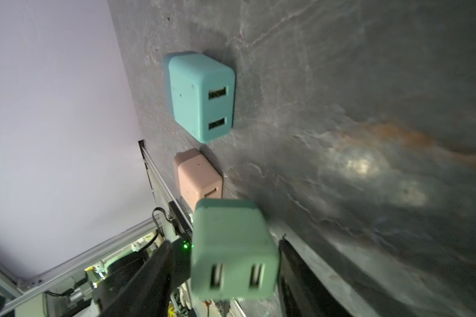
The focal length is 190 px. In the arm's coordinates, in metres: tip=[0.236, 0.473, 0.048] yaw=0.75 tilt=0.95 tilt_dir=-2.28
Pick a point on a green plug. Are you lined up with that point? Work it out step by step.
Green plug: at (234, 252)
Spot straight below the gripper: (271, 218)
Error right in the picture: about 0.008 m, after correcting for the viewing angle (in raw pixels, the point is left of the landing spot)
Error up in the picture: about 0.013 m, after correcting for the viewing angle (in raw pixels, the point is below the landing spot)
Picture right, in the arm's axes = (cos(yaw), sin(yaw)) = (cos(0.75), sin(0.75)) = (0.732, 0.682)
Picture up, in the arm's axes = (-sin(yaw), cos(yaw)) = (-0.682, 0.732)
Move = error right * picture right + error up * picture up = 0.008 * (0.732, 0.682) + 0.013 * (-0.682, 0.732) = (-0.003, 0.015) m
New position = tip + move = (0.236, 0.473) + (-0.003, 0.015) = (0.233, 0.488) m
Distance to move = sqrt((-0.003)^2 + 0.015^2) = 0.015 m
Lined up (within 0.02 m)? 0.015 < 0.02, so yes
